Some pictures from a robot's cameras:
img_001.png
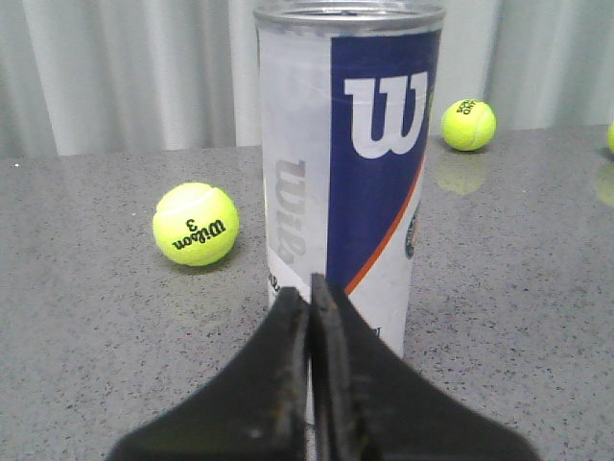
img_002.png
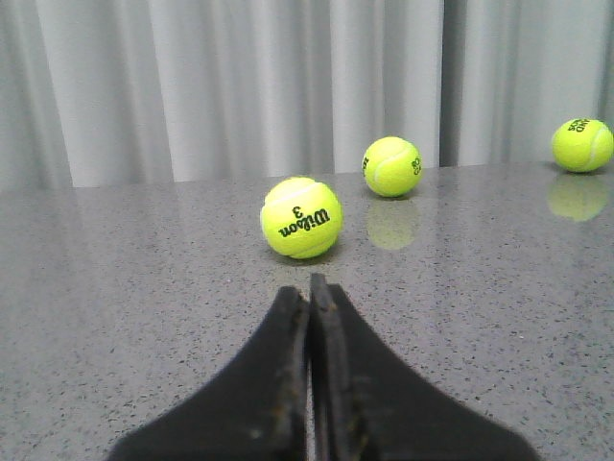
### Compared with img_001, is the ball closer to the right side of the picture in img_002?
yes

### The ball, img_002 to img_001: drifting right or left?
left

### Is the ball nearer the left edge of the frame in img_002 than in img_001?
no

